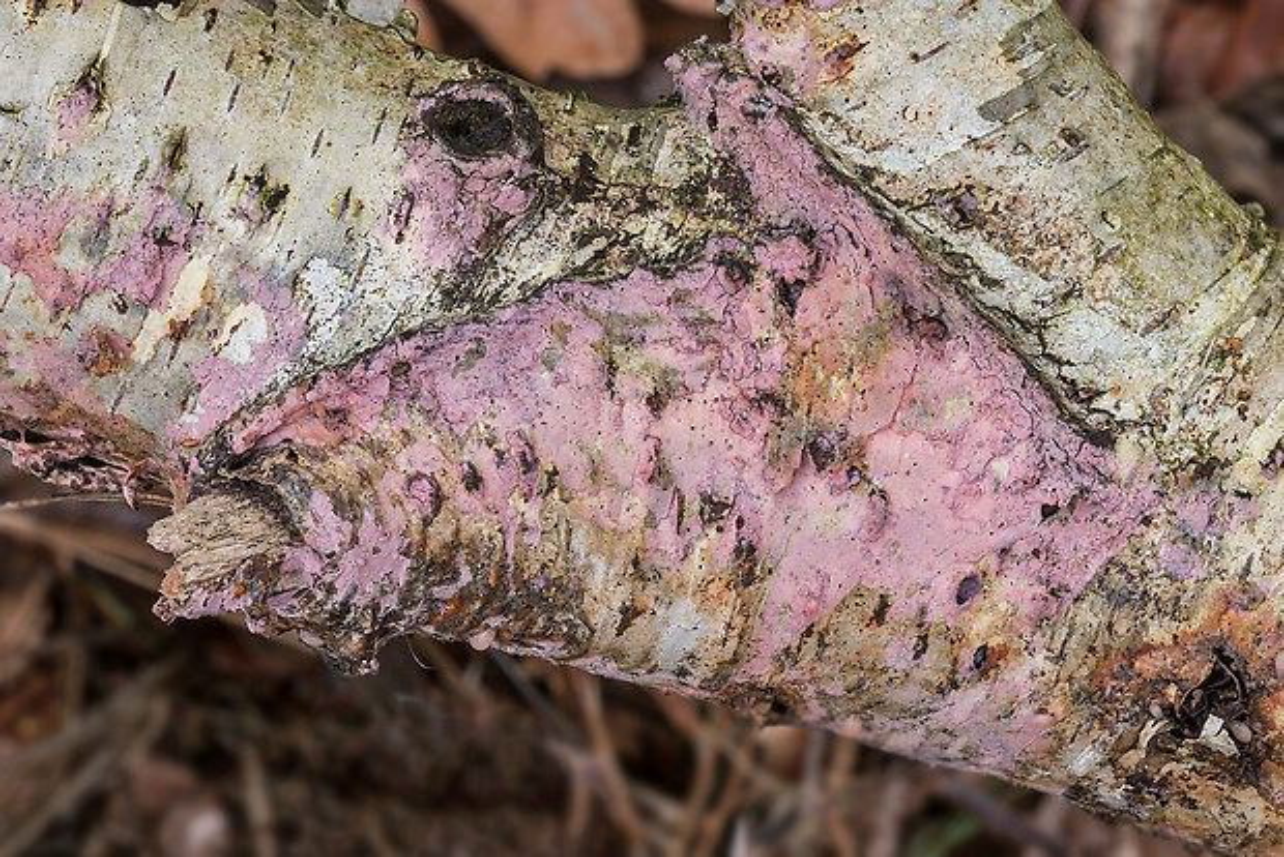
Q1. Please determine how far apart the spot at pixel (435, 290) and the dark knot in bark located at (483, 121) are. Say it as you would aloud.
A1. Two centimetres

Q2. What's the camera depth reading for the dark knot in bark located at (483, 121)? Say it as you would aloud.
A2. Twenty-four centimetres

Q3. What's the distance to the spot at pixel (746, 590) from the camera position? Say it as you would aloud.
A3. Twenty-four centimetres

